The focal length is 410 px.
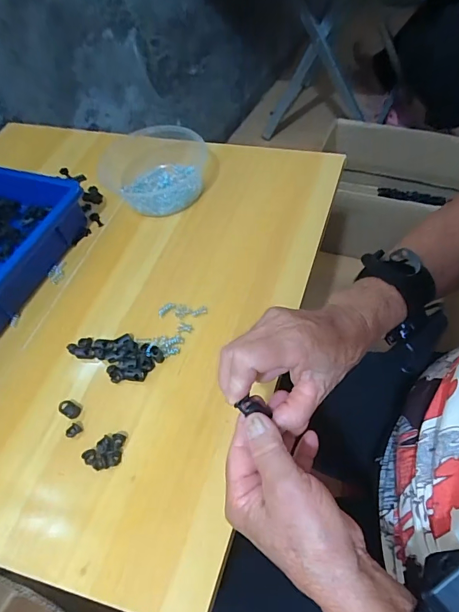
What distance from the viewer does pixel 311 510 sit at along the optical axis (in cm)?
23.0

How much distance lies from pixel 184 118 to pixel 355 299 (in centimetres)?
113.1

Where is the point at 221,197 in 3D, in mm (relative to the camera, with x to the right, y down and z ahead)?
(-4, -151, 612)

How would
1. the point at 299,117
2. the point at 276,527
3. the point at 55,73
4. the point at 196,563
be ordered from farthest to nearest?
the point at 299,117 > the point at 55,73 > the point at 196,563 > the point at 276,527

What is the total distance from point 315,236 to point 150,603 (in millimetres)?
443

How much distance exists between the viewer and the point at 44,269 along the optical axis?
570mm

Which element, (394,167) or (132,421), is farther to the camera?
(394,167)

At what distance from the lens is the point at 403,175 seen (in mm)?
1181

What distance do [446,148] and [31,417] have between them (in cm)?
114.1

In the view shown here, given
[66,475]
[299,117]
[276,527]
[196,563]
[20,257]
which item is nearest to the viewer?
[276,527]

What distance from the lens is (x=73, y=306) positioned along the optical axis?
1.759ft

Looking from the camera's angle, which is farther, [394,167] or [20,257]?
[394,167]

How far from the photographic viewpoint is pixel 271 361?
0.271 metres

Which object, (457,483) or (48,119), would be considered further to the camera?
(48,119)

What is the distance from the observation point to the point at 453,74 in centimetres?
105.5

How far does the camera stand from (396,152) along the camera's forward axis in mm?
1144

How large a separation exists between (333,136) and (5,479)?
3.543 ft

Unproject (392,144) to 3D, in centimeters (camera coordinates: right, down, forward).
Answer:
(46.1, -44.1, 113.5)

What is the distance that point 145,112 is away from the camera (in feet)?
3.831

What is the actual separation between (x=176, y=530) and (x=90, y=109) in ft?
3.208

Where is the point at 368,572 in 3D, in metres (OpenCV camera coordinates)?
(0.084, 0.161, 0.227)

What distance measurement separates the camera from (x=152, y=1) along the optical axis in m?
1.104

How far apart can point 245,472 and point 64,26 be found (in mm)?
1027
